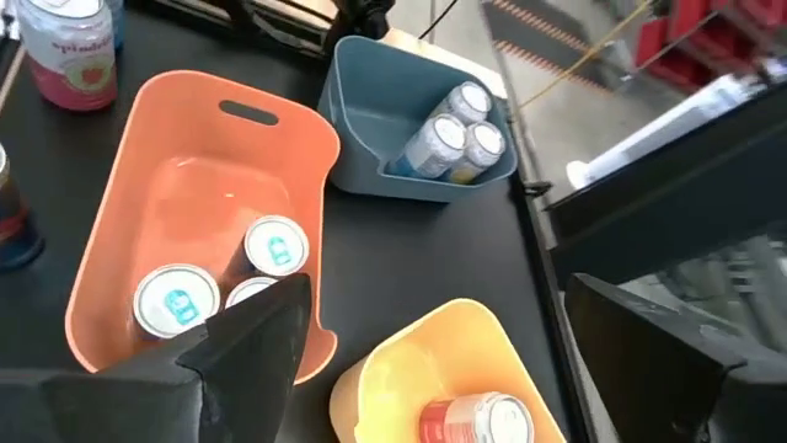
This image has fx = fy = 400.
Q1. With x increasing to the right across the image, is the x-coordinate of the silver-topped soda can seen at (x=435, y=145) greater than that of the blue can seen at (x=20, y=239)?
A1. yes

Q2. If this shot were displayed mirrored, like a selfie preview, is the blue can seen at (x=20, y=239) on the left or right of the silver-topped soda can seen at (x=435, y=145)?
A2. right

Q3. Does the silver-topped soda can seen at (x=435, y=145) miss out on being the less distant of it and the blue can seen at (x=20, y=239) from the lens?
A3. yes

